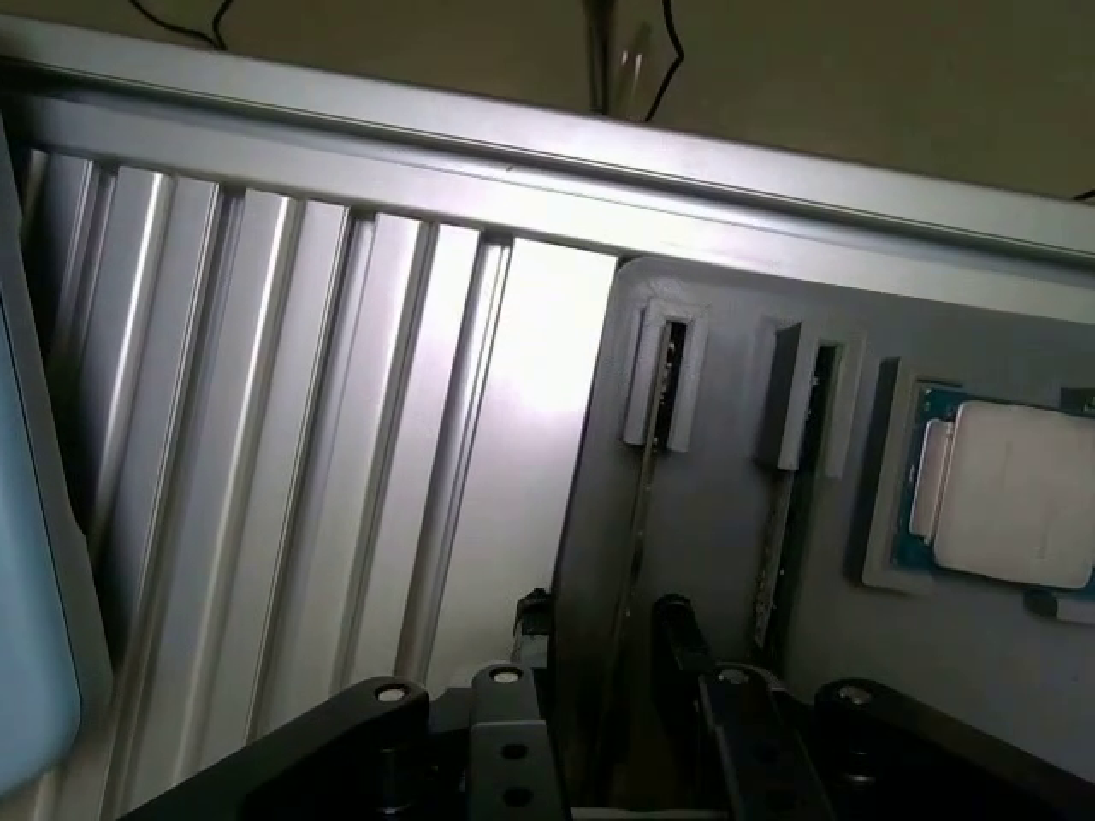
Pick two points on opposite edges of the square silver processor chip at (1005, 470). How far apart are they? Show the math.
Physical size ≈ 4.3 cm
Endpoints: (995, 579), (1012, 403)
Size in the image = √((1012 - 995)² + (579 - 403)²) = 177 px
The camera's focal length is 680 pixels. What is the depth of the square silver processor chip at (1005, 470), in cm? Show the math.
Depth = focal length · physical size / size in the image = 680 · 4.3 / 177 = 16.5 cm
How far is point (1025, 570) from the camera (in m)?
0.161
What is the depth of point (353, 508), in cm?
19.4
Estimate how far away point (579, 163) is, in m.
0.188
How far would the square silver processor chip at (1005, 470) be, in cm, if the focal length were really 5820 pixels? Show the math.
Depth = focal length · physical size / size in the image = 5820 · 4.3 / 177 = 141.4 cm
